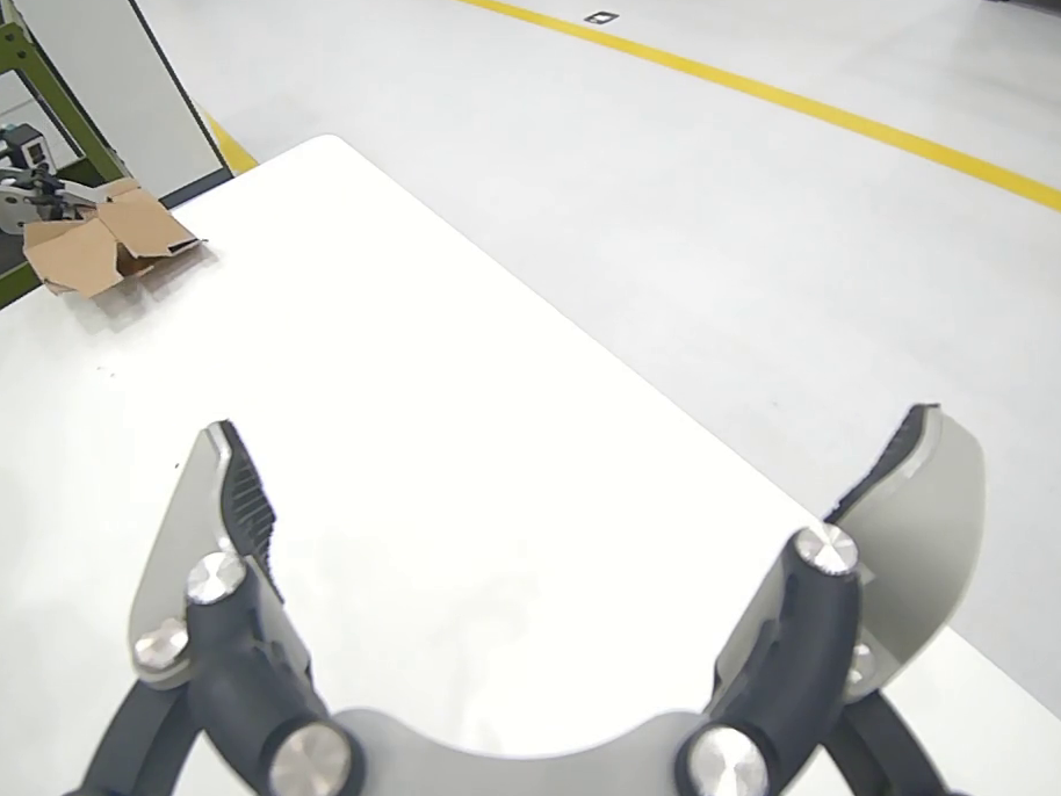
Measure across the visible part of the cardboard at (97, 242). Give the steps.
True size ~ 13.7 cm
Edges: (36, 272), (166, 209)
Size in the image = sqrt((166 - 36)**2 + (272 - 209)**2) = 144 px
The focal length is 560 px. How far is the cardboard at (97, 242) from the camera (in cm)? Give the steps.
Distance = focal length * true size / size in the image = 560 * 13.7 / 144 = 53.3 cm
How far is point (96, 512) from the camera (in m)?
0.410
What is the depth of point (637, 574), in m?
0.339
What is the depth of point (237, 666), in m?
0.067
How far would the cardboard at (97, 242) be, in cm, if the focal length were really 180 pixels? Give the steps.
Distance = focal length * true size / size in the image = 180 * 13.7 / 144 = 17.1 cm
